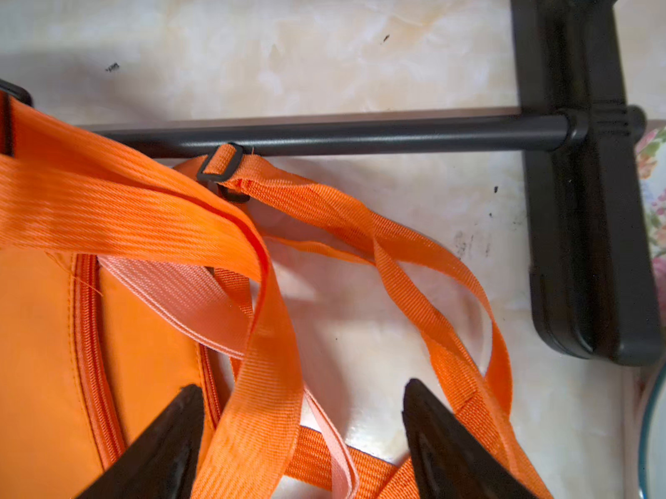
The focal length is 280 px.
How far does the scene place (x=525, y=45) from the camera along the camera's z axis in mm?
202

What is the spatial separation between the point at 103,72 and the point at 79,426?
0.831ft

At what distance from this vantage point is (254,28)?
8.52 inches

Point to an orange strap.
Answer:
(259,337)

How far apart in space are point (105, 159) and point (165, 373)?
0.120 metres

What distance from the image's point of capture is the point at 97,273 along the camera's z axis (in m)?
0.165

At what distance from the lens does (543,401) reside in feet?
0.607

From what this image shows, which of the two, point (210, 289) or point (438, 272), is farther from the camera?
point (438, 272)

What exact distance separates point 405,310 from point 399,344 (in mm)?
40

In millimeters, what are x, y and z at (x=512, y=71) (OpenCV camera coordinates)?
(126, -118, 210)

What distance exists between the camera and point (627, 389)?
0.183m

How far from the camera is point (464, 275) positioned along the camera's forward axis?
7.09 inches

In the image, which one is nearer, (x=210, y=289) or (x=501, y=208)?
(x=210, y=289)

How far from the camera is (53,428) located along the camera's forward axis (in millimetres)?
155

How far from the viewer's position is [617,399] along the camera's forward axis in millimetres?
184

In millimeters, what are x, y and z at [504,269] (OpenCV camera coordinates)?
(109, 12, 194)

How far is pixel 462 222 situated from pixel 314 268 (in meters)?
0.103
